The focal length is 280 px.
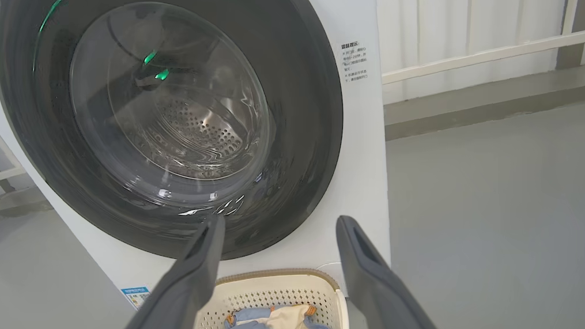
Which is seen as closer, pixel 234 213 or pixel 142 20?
pixel 142 20

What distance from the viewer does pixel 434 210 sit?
78.7cm

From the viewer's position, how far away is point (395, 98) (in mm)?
1348

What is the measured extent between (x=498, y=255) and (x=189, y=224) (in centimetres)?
63.0

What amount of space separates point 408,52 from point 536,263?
89.2cm

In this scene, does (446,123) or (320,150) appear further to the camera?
(446,123)

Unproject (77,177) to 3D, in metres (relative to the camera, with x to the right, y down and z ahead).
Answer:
(-0.339, 0.019, 0.424)

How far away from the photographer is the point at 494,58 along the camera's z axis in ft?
3.922

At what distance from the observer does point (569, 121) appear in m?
1.036

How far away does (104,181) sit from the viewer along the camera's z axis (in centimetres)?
44.0

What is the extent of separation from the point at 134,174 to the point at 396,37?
1.111 m

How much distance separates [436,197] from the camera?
2.724 feet

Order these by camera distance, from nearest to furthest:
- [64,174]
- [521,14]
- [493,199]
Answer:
[64,174] → [493,199] → [521,14]

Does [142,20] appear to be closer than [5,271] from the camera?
Yes

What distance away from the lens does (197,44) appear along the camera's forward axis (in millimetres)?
378

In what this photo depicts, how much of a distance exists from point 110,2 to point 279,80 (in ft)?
0.718

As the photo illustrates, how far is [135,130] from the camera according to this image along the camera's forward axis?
456 mm

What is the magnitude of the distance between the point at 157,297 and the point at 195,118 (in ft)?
1.366

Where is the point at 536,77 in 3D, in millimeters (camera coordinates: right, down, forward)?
(1016, -362, 1261)

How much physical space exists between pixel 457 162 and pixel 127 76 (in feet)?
3.132

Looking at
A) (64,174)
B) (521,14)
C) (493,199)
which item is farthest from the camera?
(521,14)

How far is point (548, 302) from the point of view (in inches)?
20.27

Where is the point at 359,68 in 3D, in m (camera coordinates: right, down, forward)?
(0.083, -0.121, 0.373)
